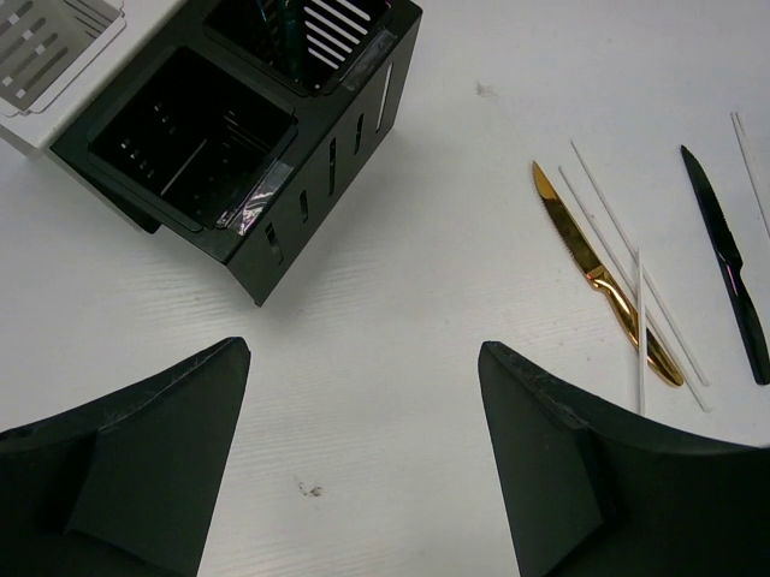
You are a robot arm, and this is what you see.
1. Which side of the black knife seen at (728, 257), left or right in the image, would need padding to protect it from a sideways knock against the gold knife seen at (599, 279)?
left
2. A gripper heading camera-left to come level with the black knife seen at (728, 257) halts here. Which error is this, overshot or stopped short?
overshot
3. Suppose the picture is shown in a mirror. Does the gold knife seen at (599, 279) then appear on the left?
yes
